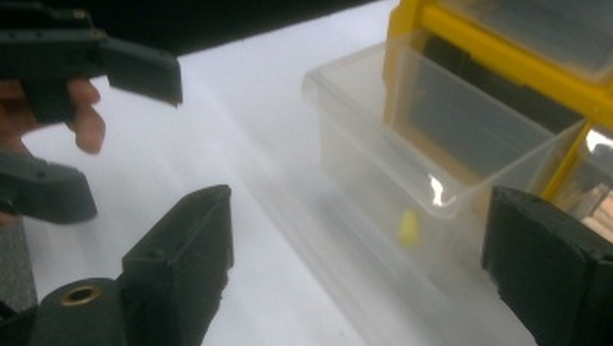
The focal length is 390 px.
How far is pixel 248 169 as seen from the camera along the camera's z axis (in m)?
0.316

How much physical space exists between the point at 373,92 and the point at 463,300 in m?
0.145

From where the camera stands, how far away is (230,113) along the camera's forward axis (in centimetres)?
36.9

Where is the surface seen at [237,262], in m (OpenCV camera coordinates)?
(-0.045, 0.059, 0.256)

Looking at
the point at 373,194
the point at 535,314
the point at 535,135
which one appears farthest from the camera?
the point at 373,194

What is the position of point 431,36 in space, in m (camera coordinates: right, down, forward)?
(0.084, -0.091, 0.260)

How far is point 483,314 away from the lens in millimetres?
227

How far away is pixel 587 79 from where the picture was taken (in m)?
0.188

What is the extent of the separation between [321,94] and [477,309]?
15.9 centimetres

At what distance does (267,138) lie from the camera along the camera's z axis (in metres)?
0.342

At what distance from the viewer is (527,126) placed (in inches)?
7.82

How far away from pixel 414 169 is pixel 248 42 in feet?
1.151

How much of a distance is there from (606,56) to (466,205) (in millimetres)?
102

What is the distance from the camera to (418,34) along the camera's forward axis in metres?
0.258

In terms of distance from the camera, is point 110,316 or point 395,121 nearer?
point 110,316

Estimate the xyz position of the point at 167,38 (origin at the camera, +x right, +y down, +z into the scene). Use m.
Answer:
(-0.152, -0.148, 0.437)

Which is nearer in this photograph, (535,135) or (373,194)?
(535,135)

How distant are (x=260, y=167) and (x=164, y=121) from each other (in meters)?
0.112

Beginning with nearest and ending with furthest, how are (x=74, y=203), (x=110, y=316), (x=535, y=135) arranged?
(x=110, y=316) < (x=74, y=203) < (x=535, y=135)

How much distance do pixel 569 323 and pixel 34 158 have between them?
154mm

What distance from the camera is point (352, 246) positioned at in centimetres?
26.3

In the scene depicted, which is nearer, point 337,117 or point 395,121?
point 337,117

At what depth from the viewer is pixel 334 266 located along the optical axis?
0.828ft
